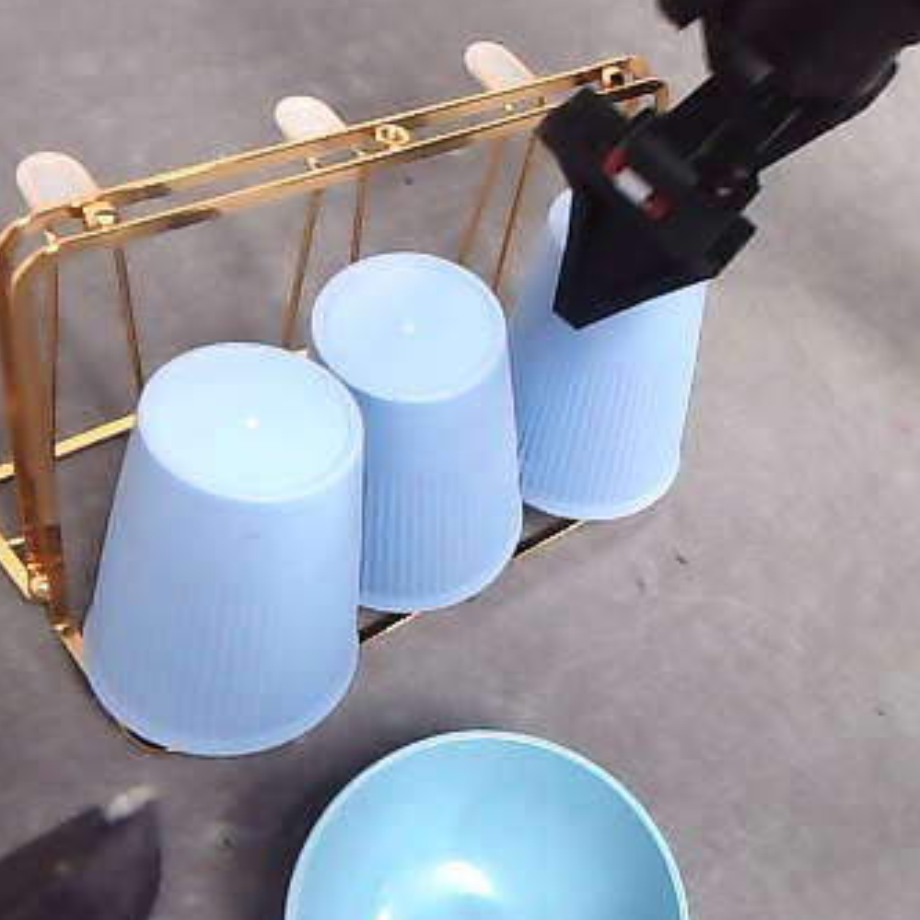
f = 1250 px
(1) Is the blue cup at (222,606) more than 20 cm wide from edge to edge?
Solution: No
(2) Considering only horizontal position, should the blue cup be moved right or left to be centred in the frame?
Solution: right
